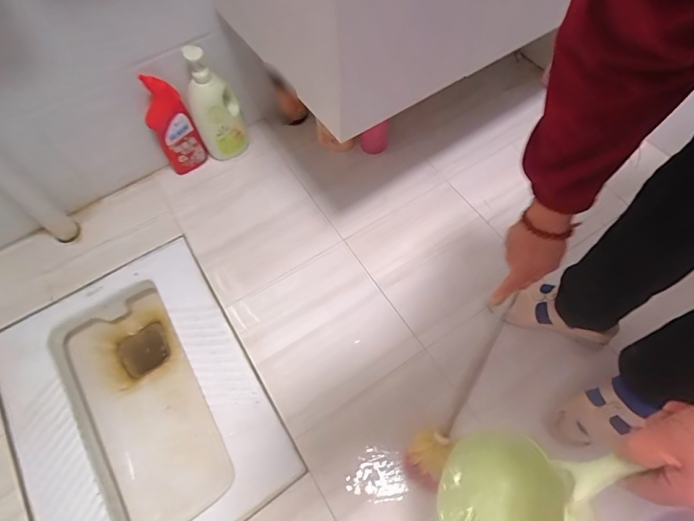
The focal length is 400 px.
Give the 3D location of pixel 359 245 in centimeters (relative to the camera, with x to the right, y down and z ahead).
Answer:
(2.9, -3.3, 91.2)

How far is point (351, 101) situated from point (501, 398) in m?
0.62

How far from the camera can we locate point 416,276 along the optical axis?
0.87m

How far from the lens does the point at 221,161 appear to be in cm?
102.5

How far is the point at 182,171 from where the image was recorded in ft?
3.32

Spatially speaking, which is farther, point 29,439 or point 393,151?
point 393,151

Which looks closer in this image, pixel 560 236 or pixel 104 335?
pixel 560 236

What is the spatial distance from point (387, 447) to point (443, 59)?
0.67 metres

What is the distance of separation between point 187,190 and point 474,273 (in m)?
0.72

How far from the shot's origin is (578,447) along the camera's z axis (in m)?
0.68

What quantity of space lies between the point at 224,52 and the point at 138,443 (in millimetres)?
820

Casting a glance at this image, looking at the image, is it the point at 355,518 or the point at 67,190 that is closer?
the point at 355,518

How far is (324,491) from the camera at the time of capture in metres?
0.69

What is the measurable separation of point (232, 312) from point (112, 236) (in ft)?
1.25

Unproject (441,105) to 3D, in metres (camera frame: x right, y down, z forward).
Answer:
(0.248, -0.405, 1.040)

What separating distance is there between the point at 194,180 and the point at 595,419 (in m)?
1.00

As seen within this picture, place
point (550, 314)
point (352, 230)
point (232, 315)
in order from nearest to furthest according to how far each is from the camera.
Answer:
point (550, 314), point (232, 315), point (352, 230)

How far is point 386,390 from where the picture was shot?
30.11 inches

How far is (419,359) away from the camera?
784 millimetres

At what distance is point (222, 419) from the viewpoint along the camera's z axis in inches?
29.46

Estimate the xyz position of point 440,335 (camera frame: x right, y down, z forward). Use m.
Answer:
(0.188, 0.151, 0.805)

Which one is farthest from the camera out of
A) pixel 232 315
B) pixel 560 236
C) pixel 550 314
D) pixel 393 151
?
pixel 393 151

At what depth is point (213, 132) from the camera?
0.97 meters
